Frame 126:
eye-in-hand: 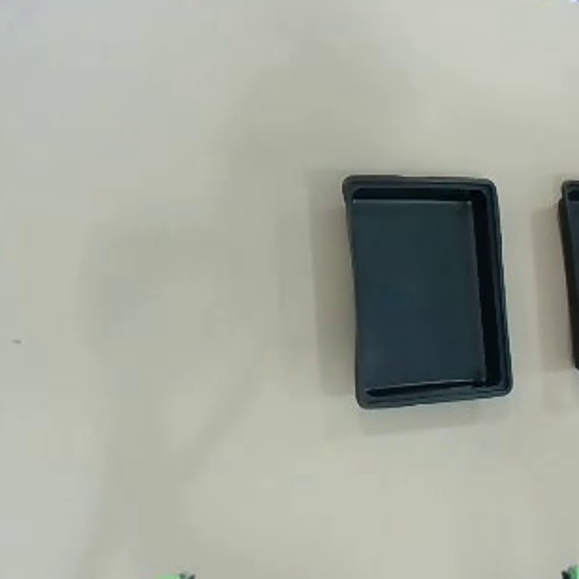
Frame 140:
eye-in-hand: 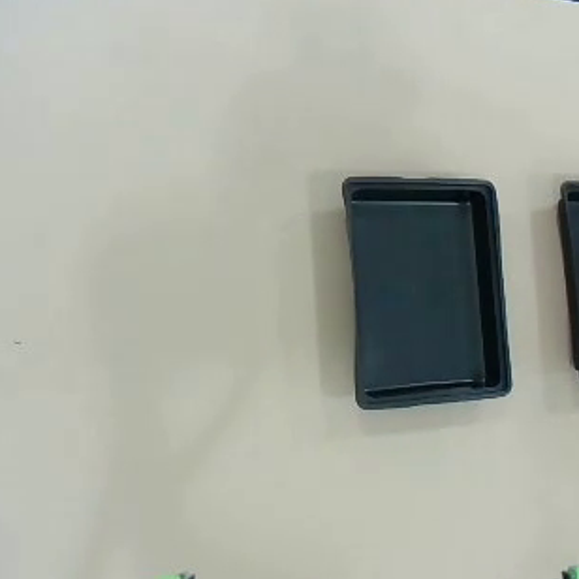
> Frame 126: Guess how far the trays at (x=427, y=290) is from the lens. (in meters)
0.588
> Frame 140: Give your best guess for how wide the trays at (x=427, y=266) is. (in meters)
0.130
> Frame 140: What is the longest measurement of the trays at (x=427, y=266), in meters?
0.190
